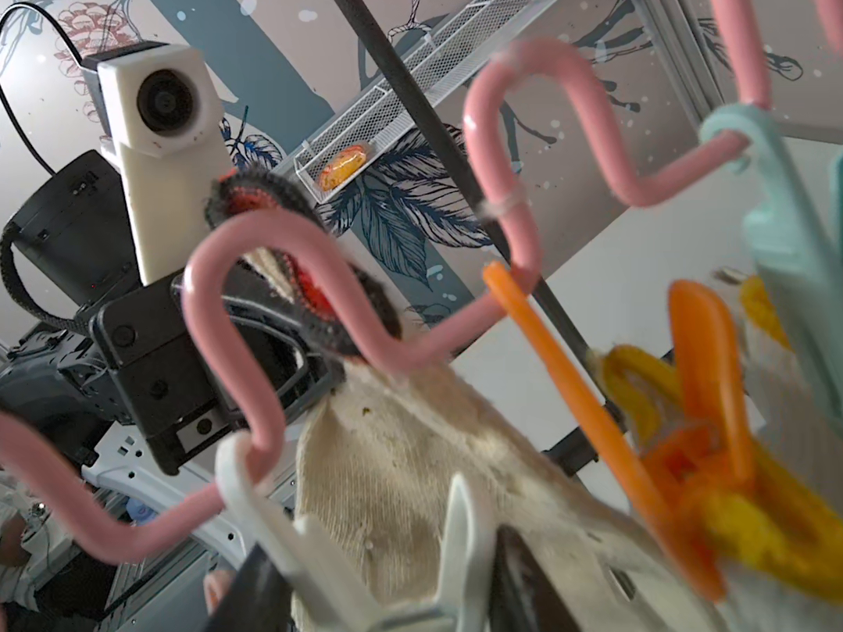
Would you say the white clothespin is less than 3.5 centimetres from the gripper's fingertips?
Yes.

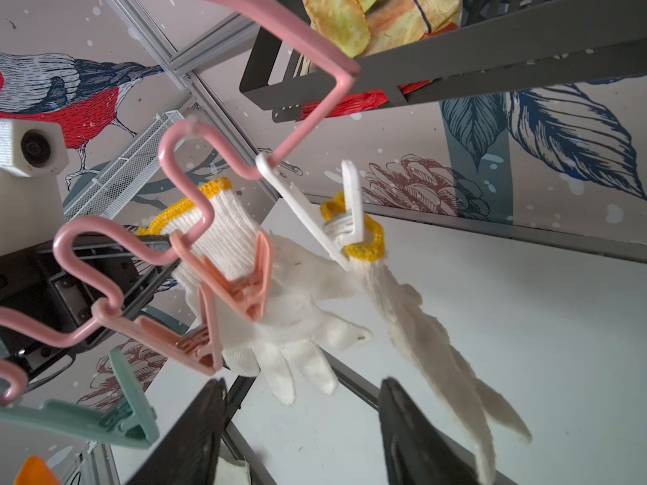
Would you say the yellow cuff seen at 167,217 is less than 30 centimetres from the gripper's fingertips?
Yes.

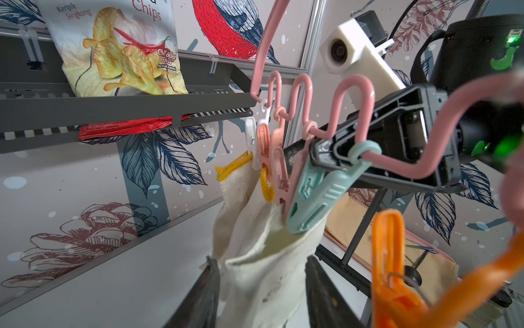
Would you say the teal clothespin is less than 9 centimetres from the gripper's fingertips?
Yes.

